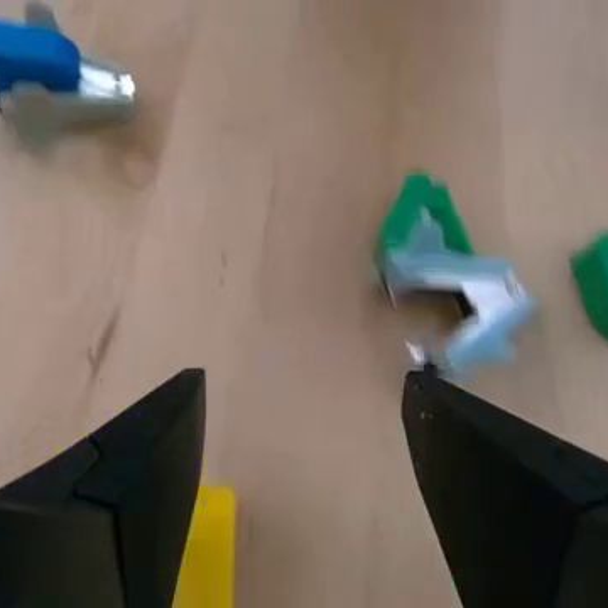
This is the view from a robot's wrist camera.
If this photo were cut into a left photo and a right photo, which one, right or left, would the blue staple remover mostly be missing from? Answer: right
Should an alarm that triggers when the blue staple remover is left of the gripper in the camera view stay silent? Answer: no
